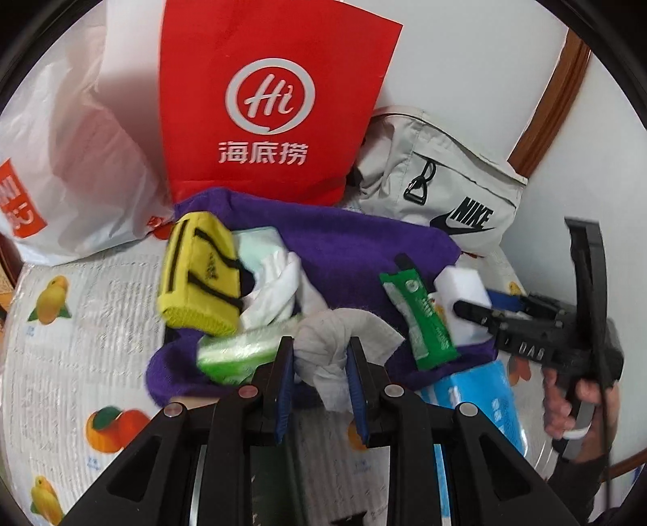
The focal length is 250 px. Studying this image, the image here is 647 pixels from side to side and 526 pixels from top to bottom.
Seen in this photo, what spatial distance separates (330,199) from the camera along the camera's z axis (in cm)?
32.1

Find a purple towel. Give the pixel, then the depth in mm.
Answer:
[355, 246], 314 mm

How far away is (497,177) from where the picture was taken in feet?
1.015

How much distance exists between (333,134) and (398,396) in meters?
0.259

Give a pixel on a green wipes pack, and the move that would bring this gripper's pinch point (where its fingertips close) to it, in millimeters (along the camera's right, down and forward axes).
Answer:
[230,356], offset (-56, 13, 16)

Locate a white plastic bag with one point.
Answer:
(72,169)

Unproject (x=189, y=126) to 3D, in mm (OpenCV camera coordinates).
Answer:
(-130, -155, 189)

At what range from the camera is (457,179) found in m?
0.286

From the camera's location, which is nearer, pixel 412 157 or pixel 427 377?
pixel 427 377

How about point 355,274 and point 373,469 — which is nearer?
point 373,469

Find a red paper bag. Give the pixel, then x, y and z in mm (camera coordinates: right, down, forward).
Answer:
(271,100), at (-46, -173, 190)

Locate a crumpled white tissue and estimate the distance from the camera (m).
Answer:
(339, 335), 0.119 m

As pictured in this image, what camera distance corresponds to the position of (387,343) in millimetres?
130

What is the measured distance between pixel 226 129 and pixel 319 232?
0.165m

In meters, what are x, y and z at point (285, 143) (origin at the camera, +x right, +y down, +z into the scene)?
(-0.036, -0.147, 0.235)

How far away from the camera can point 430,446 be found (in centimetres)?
5.0

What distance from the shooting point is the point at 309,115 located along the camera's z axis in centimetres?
21.3

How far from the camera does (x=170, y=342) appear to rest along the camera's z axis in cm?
16.5

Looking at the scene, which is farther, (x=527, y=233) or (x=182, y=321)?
(x=527, y=233)

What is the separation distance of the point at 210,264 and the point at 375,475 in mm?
231

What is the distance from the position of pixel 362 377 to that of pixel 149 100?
380 millimetres

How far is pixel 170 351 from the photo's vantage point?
156 mm

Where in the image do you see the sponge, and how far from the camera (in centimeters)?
(463, 291), 22.2 centimeters
